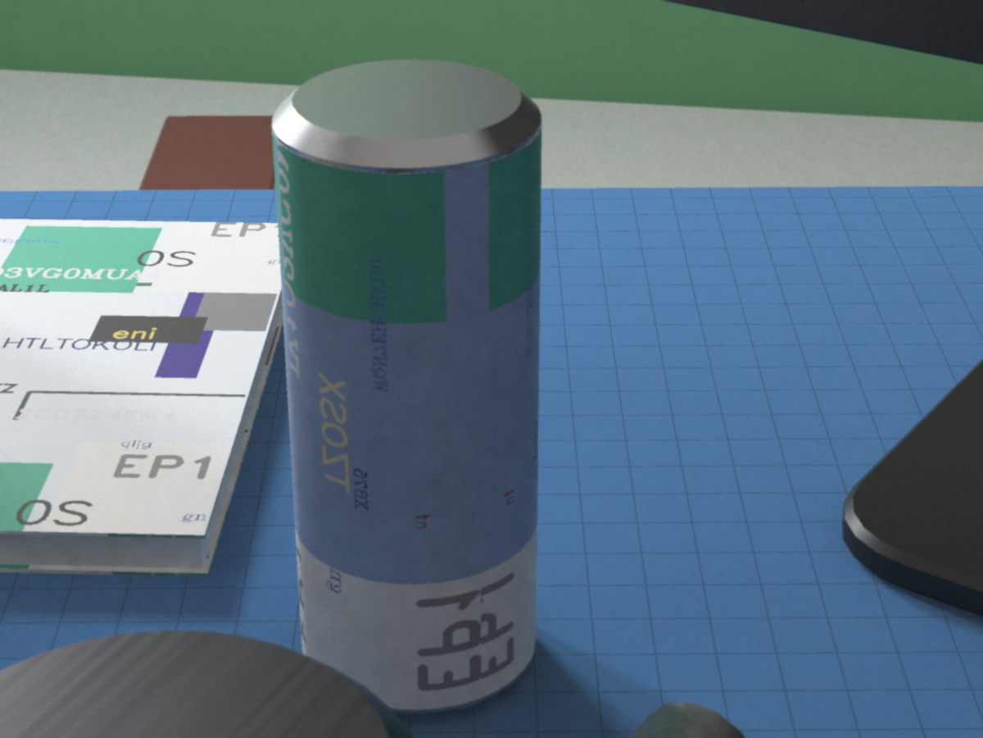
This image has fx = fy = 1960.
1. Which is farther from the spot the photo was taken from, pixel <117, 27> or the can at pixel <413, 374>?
pixel <117, 27>
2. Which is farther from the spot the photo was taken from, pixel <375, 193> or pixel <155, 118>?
pixel <155, 118>
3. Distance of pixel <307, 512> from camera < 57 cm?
Yes
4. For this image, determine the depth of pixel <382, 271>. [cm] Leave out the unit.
37.3
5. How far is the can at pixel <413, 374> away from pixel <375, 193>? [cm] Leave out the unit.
3.9
